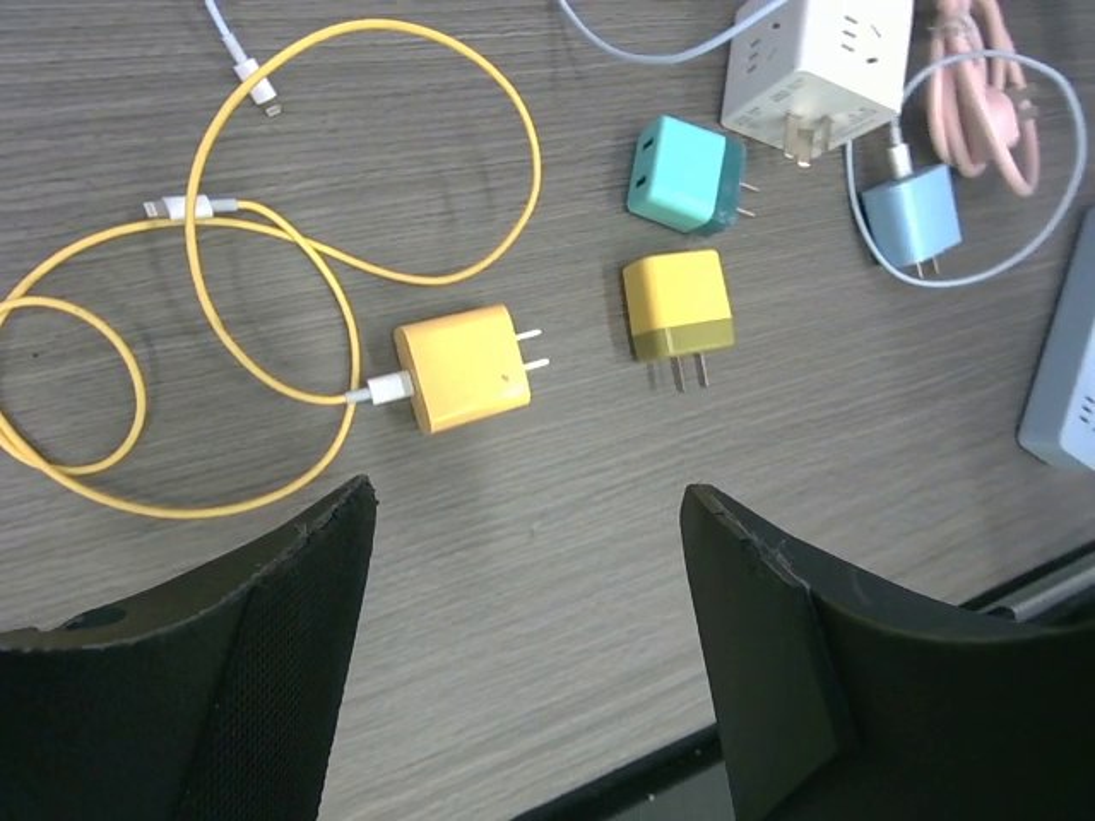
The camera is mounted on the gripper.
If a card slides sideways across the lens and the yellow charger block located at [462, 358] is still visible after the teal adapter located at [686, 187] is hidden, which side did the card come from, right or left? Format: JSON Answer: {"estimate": "right"}
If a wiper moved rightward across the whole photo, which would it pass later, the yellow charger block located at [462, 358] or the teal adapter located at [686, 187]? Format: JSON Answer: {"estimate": "the teal adapter"}
